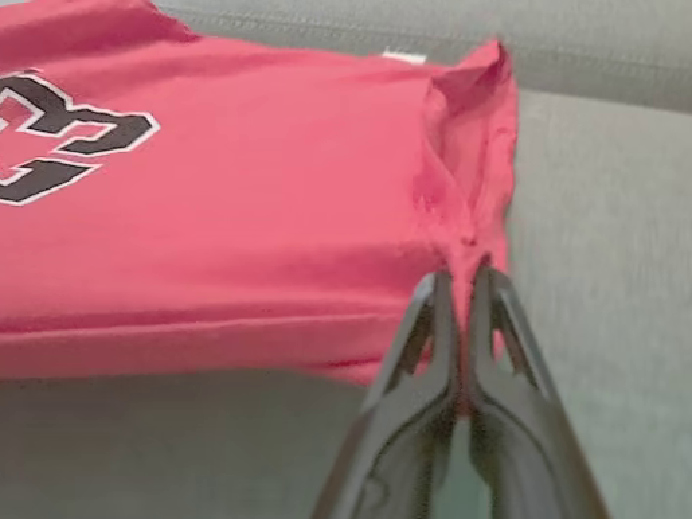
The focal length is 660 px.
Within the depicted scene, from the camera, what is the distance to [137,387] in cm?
19.0

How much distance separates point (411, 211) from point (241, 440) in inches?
2.97

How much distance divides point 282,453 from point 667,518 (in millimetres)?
96

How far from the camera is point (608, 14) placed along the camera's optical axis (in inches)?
18.49

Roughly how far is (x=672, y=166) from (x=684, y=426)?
0.14 m

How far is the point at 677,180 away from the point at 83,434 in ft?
0.76

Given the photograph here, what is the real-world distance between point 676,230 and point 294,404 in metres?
0.15

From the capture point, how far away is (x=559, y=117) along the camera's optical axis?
31.2 centimetres

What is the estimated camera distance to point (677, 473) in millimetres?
160

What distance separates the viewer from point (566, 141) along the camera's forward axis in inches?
11.36

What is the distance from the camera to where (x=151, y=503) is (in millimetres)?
166

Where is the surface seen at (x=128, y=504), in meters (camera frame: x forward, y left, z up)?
(0.167, 0.050, -0.057)

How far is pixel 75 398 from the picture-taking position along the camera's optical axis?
19.0 centimetres

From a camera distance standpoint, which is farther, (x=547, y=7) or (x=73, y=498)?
(x=547, y=7)

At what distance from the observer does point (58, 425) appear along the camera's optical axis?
184 mm

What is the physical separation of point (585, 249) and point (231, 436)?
13.2 cm

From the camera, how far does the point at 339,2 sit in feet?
1.67

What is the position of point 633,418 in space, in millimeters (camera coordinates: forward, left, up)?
(173, -78, -44)

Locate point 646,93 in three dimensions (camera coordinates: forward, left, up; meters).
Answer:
(0.450, -0.217, 0.121)
